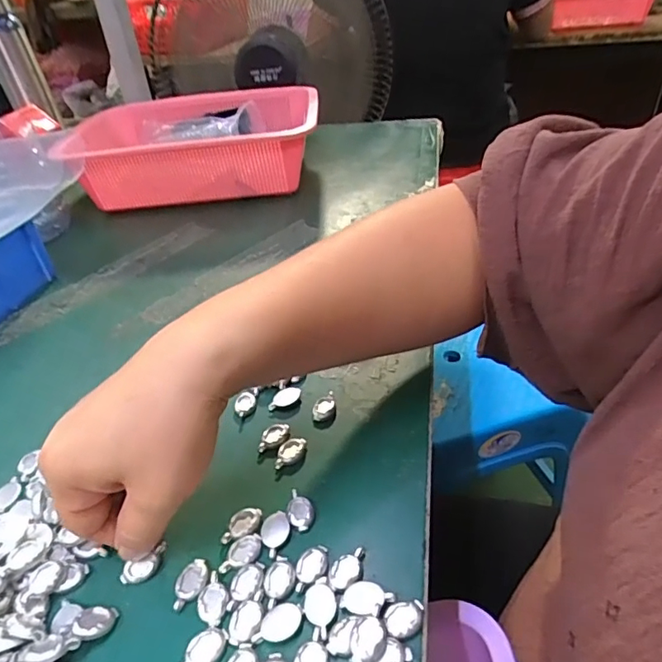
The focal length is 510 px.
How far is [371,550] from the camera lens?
247 millimetres

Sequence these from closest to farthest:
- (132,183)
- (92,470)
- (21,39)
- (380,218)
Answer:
(92,470) → (380,218) → (132,183) → (21,39)

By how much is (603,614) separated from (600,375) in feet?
0.365

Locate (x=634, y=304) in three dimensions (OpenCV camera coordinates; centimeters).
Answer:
(13.1, -1.2, 22.1)

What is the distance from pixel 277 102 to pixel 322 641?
0.648m

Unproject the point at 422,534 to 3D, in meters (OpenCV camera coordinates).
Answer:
(0.045, 0.100, 0.252)

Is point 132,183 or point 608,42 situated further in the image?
point 608,42

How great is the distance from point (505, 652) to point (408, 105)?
1.230m

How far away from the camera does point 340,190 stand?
609mm

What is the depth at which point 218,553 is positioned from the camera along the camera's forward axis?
0.826 feet

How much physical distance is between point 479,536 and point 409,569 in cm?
40.1

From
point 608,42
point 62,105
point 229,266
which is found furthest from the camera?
point 62,105

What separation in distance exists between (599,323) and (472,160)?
4.236ft

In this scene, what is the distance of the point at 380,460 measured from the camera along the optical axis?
292 mm

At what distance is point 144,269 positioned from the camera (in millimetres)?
496

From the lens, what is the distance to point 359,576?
23.4cm

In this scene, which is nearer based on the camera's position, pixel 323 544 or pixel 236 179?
pixel 323 544

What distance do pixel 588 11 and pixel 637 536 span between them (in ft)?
5.207

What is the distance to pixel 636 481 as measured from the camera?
198mm

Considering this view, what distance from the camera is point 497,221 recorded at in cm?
27.0

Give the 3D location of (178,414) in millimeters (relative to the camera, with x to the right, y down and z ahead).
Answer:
(-63, 35, 212)

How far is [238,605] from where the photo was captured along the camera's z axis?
229mm

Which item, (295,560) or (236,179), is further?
(236,179)
